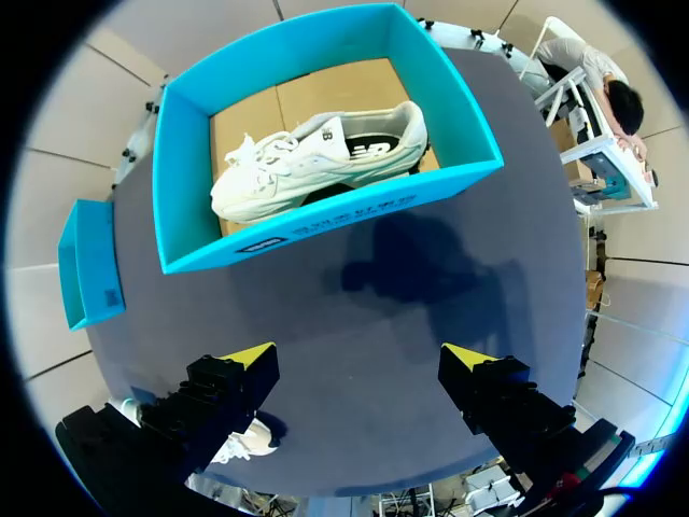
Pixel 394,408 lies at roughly 334 millimeters from the camera.
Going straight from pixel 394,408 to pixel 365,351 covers 129 millimeters.
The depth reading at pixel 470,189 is 305 millimeters.
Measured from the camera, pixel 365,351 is 327 millimeters away.
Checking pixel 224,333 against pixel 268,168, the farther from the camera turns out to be pixel 224,333.
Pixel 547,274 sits 312 millimeters from the camera.
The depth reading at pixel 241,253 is 251 millimeters.
